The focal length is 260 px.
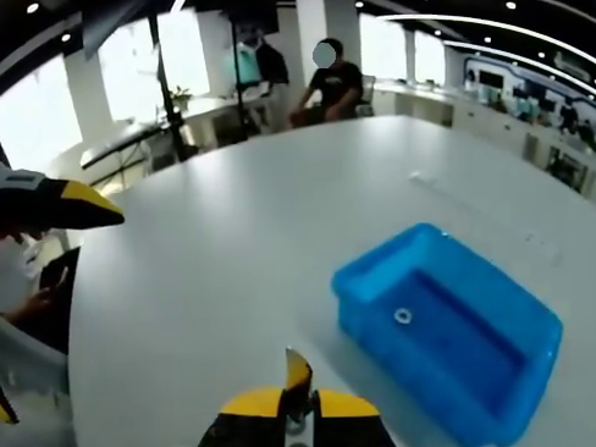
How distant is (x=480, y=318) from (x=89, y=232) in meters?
0.620

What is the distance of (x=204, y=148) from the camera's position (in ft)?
8.582

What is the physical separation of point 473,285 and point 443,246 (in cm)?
4.6

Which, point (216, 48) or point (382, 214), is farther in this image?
point (216, 48)

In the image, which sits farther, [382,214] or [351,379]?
[382,214]

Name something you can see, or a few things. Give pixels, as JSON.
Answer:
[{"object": "tweezers", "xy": [296, 371]}]

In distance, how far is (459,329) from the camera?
18.2 centimetres

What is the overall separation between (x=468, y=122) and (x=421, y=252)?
93.69 inches

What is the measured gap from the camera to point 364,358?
0.571 feet

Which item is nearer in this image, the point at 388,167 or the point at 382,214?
the point at 382,214

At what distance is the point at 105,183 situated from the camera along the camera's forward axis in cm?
293.2

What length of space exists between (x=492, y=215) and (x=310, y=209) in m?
0.296

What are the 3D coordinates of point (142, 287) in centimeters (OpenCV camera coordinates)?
(-18.2, 6.9, 25.6)

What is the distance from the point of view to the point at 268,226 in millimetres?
335

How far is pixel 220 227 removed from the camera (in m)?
0.342

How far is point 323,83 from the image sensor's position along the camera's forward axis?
1.902 metres

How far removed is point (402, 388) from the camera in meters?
0.148

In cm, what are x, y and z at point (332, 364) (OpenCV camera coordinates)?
(2.7, 10.5, 17.3)
